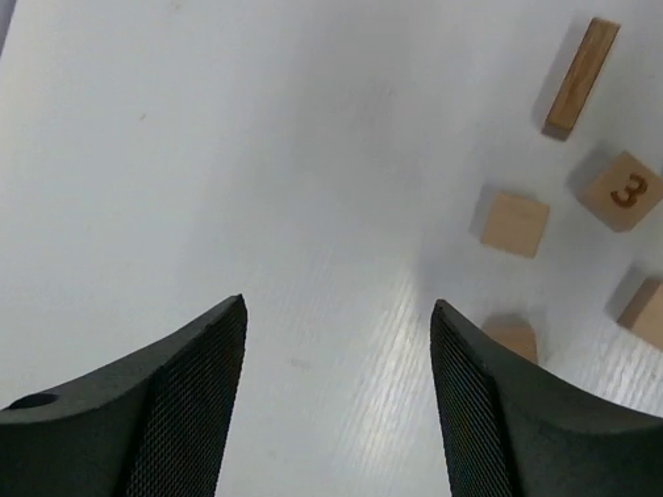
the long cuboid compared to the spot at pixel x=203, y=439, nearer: The spot at pixel x=203, y=439.
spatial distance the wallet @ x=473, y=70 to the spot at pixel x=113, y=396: Not in this picture.
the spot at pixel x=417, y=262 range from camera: 31.6 cm.
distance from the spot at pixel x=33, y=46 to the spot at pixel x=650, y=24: 43.5 cm.
